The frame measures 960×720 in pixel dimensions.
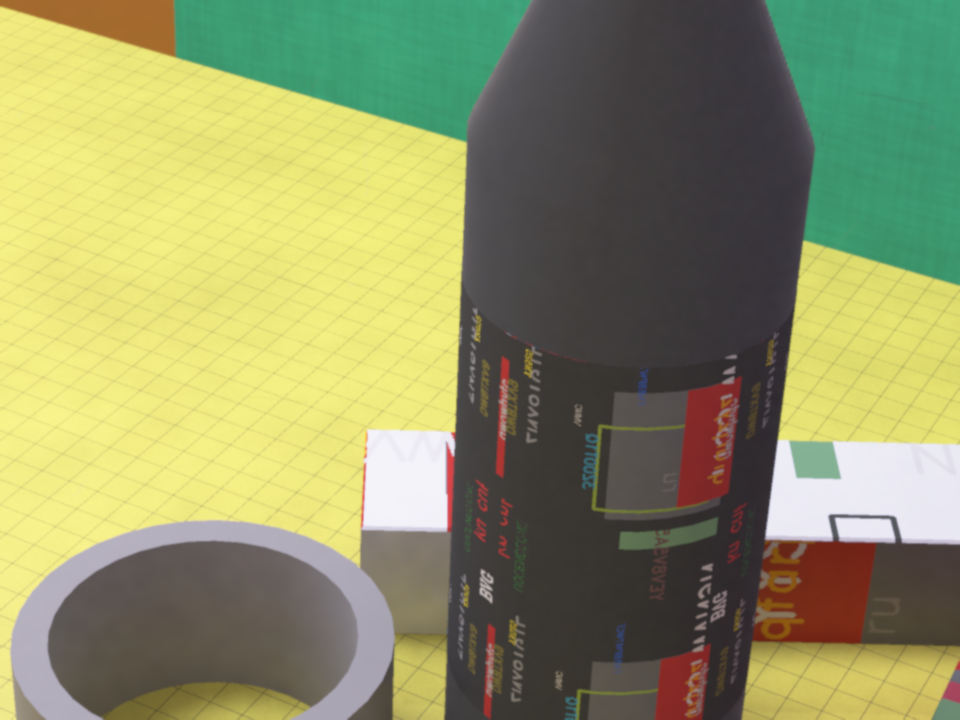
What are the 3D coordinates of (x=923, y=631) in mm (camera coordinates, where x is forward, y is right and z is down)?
(673, 123, 76)

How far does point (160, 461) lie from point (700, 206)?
0.29 m

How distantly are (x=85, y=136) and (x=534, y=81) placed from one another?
0.44m

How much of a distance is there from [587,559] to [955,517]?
0.16m

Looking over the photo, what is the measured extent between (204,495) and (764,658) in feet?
0.57

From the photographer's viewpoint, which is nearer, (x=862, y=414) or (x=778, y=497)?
(x=778, y=497)

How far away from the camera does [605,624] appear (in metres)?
0.55

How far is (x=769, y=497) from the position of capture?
0.57 meters

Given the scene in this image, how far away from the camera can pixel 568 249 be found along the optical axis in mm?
504

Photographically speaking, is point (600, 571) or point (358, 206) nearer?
point (600, 571)

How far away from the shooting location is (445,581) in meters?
0.66

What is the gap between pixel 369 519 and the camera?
2.146 ft

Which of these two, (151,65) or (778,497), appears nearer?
(778,497)

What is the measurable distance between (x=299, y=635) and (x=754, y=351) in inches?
6.69

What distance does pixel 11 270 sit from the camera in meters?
0.83

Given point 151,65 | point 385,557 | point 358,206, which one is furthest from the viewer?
point 151,65

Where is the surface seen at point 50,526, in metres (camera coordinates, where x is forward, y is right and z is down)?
(0.707, -0.126, 0.049)

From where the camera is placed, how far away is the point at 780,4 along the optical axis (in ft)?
3.57

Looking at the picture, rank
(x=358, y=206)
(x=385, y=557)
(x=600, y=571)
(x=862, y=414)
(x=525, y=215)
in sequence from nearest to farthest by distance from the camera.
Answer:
1. (x=525, y=215)
2. (x=600, y=571)
3. (x=385, y=557)
4. (x=862, y=414)
5. (x=358, y=206)

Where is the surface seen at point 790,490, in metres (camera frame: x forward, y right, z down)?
(0.673, 0.086, 0.036)

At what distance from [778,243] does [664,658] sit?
0.11 metres

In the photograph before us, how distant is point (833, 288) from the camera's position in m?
0.84

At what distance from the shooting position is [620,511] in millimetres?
536
